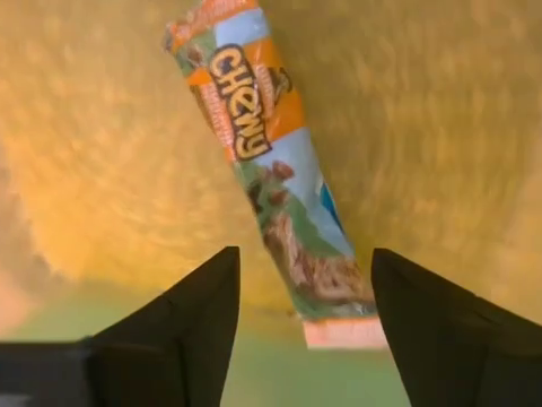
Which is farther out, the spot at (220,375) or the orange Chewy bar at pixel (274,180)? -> The orange Chewy bar at pixel (274,180).
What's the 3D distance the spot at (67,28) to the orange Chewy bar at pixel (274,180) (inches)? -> Roughly 4.4 in.
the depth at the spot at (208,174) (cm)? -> Roughly 15.8 cm.
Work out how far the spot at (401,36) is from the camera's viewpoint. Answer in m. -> Roughly 0.115 m.
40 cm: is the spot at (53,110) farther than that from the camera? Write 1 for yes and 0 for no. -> 0
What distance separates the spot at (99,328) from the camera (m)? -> Roughly 0.190 m.
